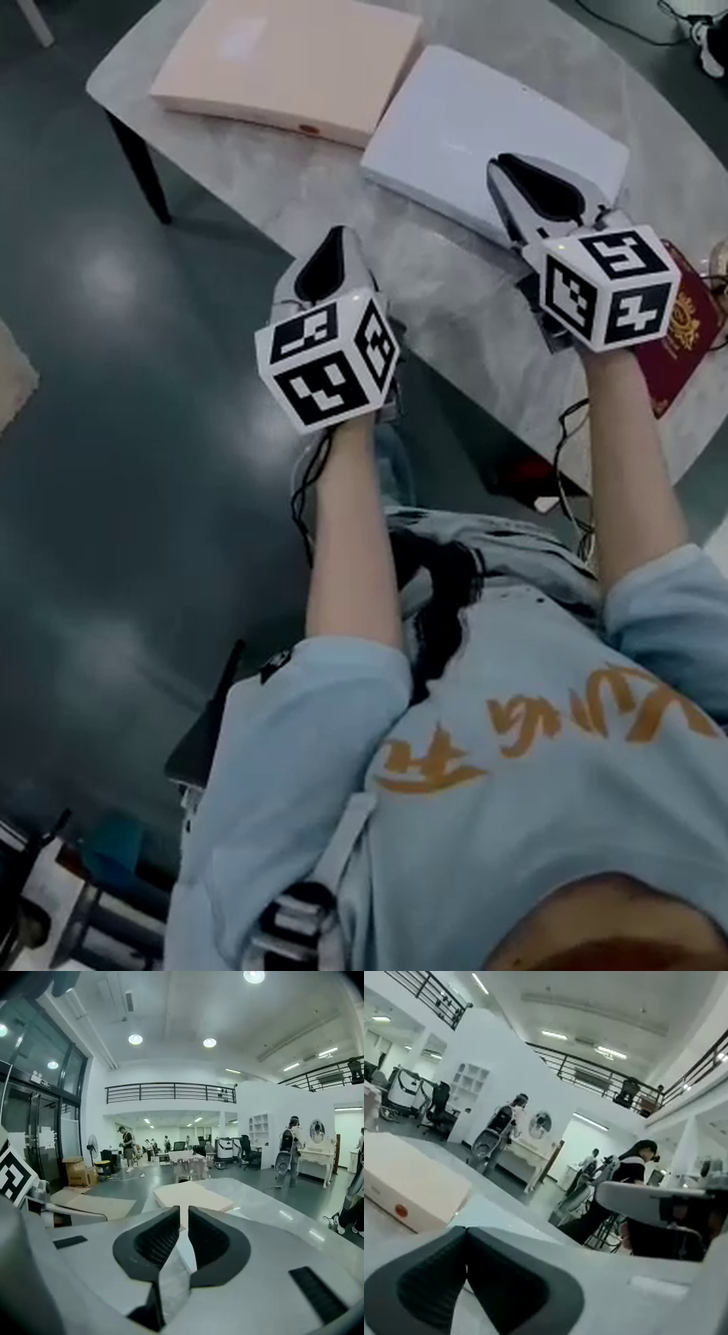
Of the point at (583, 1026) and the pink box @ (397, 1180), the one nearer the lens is the pink box @ (397, 1180).
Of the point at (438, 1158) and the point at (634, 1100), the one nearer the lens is the point at (438, 1158).
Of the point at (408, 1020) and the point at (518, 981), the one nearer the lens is the point at (408, 1020).
